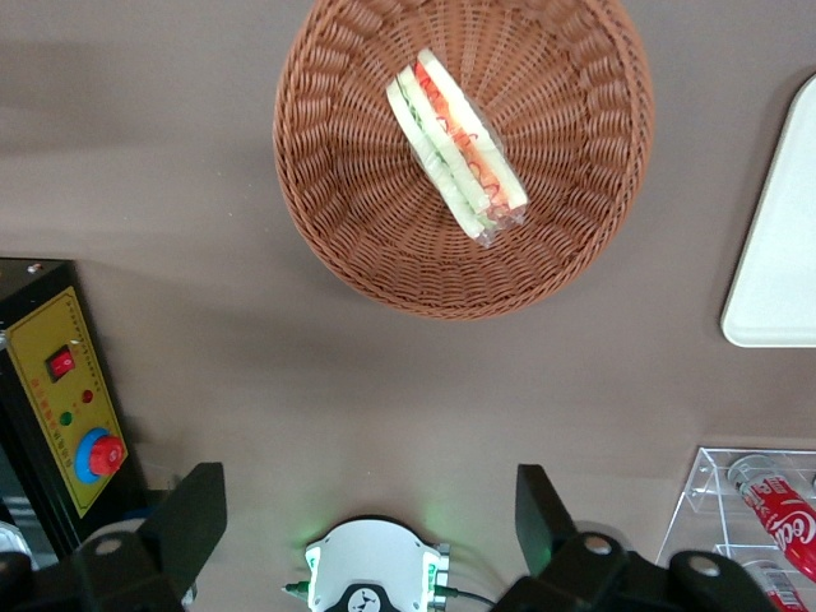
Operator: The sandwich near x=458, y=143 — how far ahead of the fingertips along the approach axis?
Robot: 20.9 cm in the pointing direction.
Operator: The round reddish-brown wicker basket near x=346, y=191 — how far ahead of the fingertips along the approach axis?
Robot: 30.6 cm in the pointing direction.
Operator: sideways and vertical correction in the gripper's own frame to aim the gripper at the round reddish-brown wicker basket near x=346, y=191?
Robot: You'd move 4.5 cm to the left and 11.2 cm up.
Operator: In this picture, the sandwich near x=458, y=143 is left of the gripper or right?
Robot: From what I can see, right.
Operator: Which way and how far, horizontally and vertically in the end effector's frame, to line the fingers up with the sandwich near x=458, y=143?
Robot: In the end effector's frame, pointing the fingers straight at the sandwich near x=458, y=143 calls for a shift of 4.6 cm to the right and 13.9 cm up.
